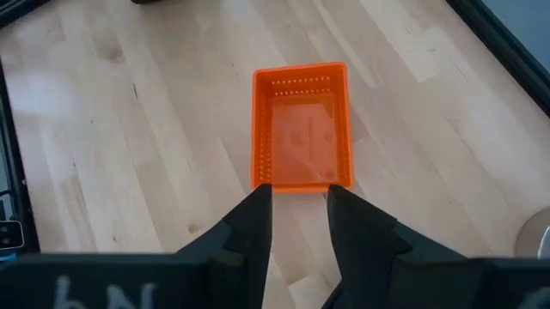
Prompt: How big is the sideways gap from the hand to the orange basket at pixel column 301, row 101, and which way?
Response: 1.0 inches to the right

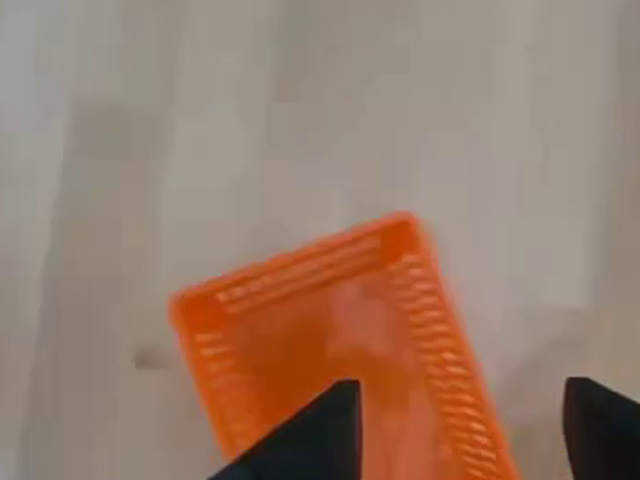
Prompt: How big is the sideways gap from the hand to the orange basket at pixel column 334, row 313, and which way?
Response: 1.9 inches to the left

